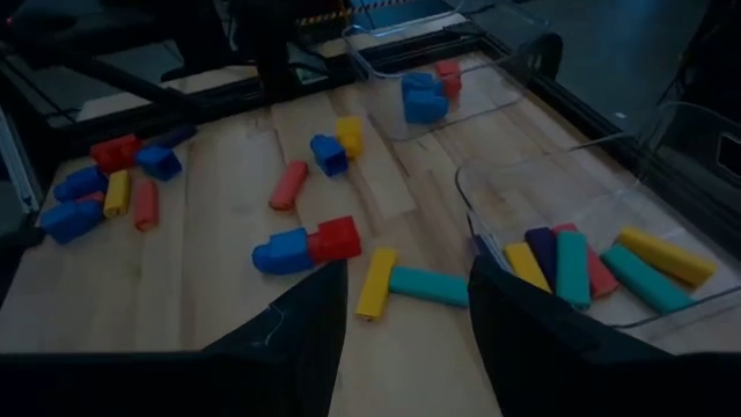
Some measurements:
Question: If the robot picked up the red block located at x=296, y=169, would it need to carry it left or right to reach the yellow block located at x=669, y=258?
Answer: Right

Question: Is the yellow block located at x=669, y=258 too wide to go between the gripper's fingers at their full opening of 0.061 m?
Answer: Nope

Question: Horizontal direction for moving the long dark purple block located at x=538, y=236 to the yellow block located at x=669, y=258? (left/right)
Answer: Right

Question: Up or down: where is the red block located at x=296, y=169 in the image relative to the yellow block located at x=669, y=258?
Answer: Up

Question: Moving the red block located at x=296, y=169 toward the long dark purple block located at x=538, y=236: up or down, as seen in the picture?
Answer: Down

